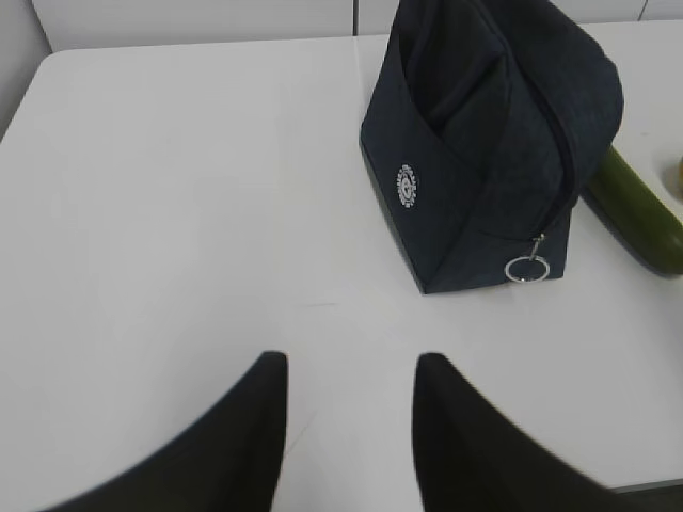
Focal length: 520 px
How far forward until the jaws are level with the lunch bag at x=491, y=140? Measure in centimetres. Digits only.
20
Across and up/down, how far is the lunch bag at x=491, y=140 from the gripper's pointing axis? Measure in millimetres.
81 to the right, 21 up
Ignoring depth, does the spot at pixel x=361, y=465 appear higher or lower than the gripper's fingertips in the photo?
lower
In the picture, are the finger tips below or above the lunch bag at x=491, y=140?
below
